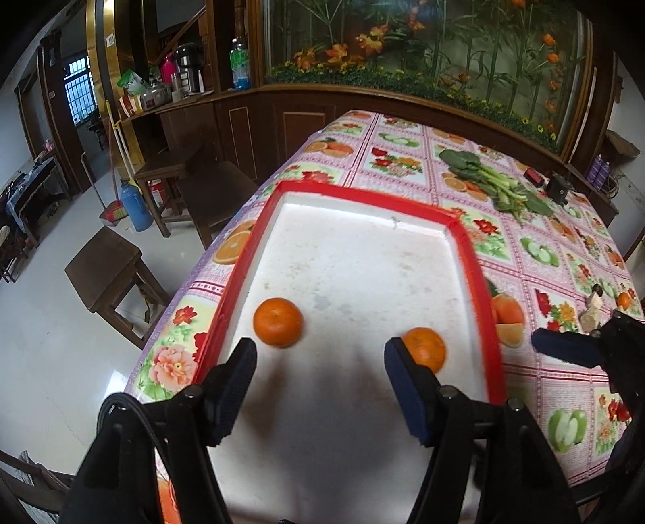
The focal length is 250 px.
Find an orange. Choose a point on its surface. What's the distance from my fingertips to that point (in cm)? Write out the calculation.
Where the fingertips would meet: at (319, 342), depth ≈ 13.1 cm
Orange: at (276, 317), depth ≈ 15.6 cm
Ahead = object depth - fingertip depth = 15.6 - 13.1 = 2.5 cm
Right of the fingertips ≈ -2.7 cm
Down from the fingertips ≈ -0.9 cm
Distance = √(ahead² + right² + down²) = √(2.5² + (-2.7)² + (-0.9)²) = 3.8 cm
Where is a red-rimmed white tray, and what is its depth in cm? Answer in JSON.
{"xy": [321, 444], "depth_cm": 13.1}
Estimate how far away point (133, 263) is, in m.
0.602
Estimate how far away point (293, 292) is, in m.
0.199
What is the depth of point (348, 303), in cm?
19.6
